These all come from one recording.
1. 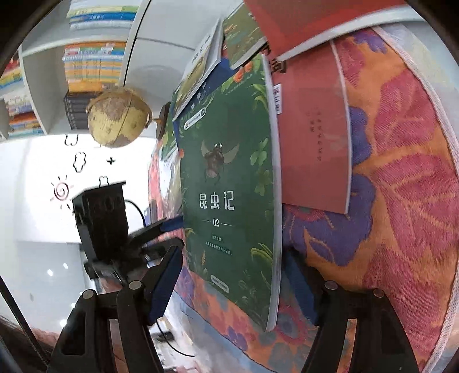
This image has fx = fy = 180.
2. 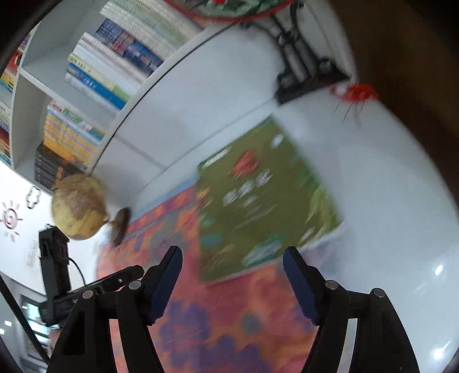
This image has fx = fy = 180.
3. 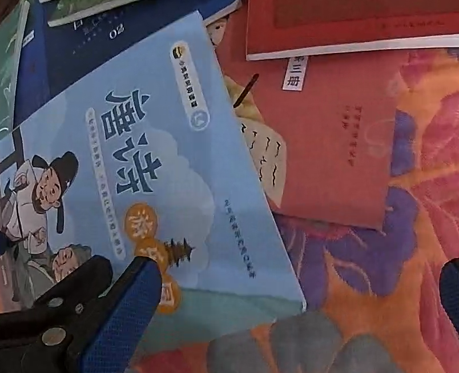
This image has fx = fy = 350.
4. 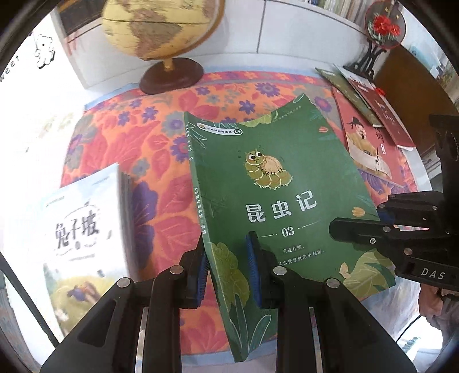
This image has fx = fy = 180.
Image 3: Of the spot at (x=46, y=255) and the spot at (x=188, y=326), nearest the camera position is the spot at (x=188, y=326).
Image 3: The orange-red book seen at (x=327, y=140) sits 153 mm from the camera.
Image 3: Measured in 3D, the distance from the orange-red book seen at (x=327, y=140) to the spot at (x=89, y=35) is 184 mm.
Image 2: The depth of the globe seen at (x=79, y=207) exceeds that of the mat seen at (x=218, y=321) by 145 mm.
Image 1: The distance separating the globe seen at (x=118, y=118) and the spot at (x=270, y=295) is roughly 474 mm.
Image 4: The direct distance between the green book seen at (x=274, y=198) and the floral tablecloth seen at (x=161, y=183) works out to 131 mm.
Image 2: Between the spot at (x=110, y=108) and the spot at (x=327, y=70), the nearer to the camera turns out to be the spot at (x=327, y=70).
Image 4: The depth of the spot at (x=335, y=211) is 128 mm.
